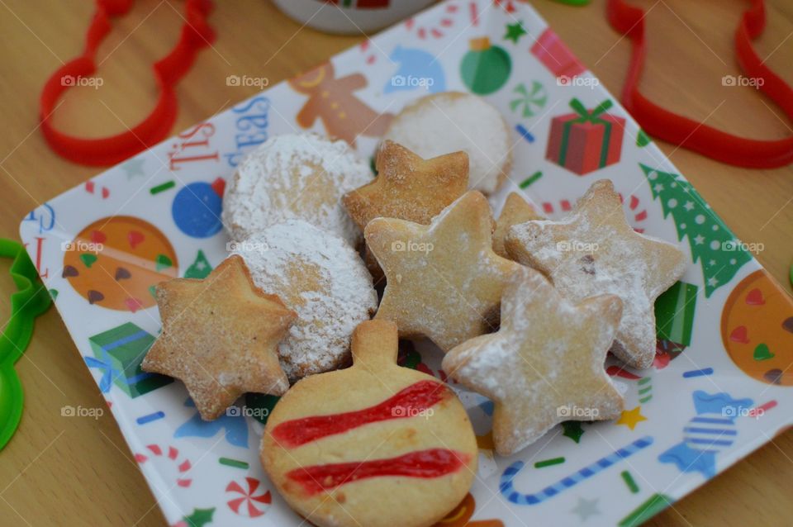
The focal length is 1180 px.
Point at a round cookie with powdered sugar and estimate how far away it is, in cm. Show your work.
Pixel: (311, 292)
Opposite edges: (282, 223), (342, 365)
Apparent span = √((342 - 282)² + (365 - 223)²) = 154 px
Real span ≈ 4.8 cm
Distance from the camera = focal length × real span / apparent span = 1180 × 4.8 / 154 = 36.8 cm
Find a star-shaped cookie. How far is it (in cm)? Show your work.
Pixel: (604, 265)
Opposite edges: (541, 220), (655, 336)
Apparent span = √((655 - 541)² + (336 - 220)²) = 163 px
Real span ≈ 5.1 cm
Distance from the camera = focal length × real span / apparent span = 1180 × 5.1 / 163 = 36.9 cm
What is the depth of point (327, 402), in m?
0.345
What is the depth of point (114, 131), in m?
0.437
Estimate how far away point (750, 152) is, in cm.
42.4
